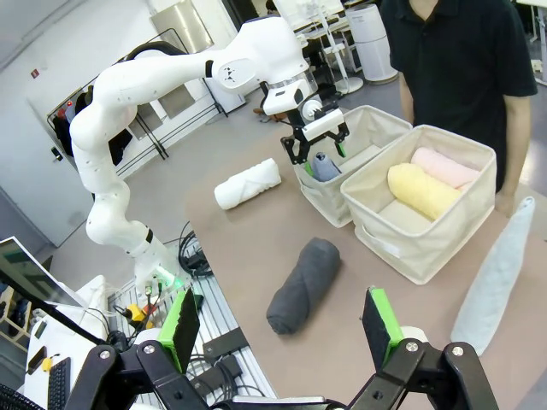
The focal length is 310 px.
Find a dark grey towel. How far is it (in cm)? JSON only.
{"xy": [306, 285], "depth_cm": 57.6}
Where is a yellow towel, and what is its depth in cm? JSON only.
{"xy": [413, 187], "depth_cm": 63.0}
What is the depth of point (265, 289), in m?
0.699
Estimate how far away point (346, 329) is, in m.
0.549
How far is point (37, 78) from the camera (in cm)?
283.1
